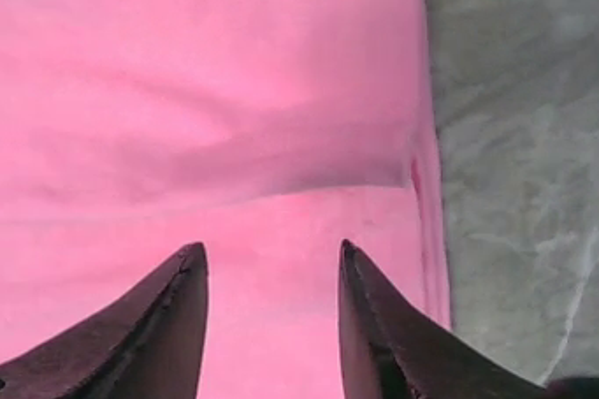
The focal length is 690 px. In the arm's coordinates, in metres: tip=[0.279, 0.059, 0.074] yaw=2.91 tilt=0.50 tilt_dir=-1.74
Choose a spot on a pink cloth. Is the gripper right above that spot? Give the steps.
Pink cloth: pixel (21, 74)
Where the gripper would land: (288, 159)
Gap right in the image ≈ -0.078 m
Gap up in the image ≈ 0.027 m
Image right, in the arm's axes = (cos(yaw), sin(yaw)) = (cos(2.91), sin(2.91)) = (-0.973, 0.230)
Image up, in the arm's axes = (-sin(yaw), cos(yaw)) = (-0.230, -0.973)
Move = gap right * image right + gap up * image up = -0.078 * (-0.973, 0.230) + 0.027 * (-0.230, -0.973) = (0.070, -0.044) m
Target = tip + move = (0.279, 0.059) + (0.070, -0.044) = (0.349, 0.015) m
Distance to move = sqrt(0.070^2 + (-0.044)^2) = 0.083 m
Lined up (within 0.02 m)? 0.083 >= 0.02, so no
